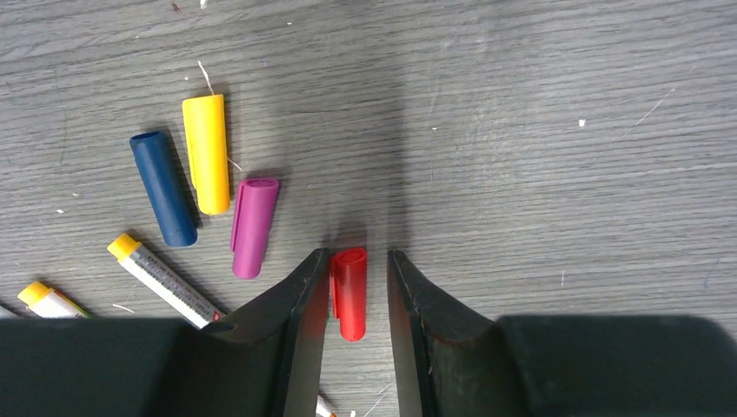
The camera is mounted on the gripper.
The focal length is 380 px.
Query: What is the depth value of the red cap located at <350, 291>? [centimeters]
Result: 14.5 centimeters
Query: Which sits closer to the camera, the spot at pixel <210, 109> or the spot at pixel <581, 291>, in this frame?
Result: The spot at pixel <210, 109>
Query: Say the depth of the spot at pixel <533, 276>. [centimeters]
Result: 15.0 centimeters
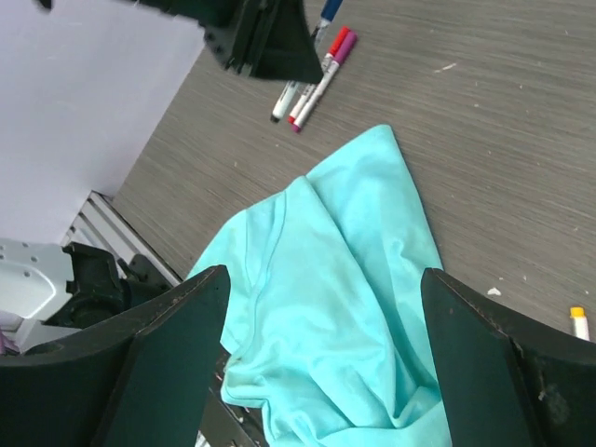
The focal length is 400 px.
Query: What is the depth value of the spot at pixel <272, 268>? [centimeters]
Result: 41.3 centimeters
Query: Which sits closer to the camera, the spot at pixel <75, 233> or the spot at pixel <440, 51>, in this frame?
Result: The spot at pixel <440, 51>
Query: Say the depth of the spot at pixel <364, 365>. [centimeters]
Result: 34.0 centimeters
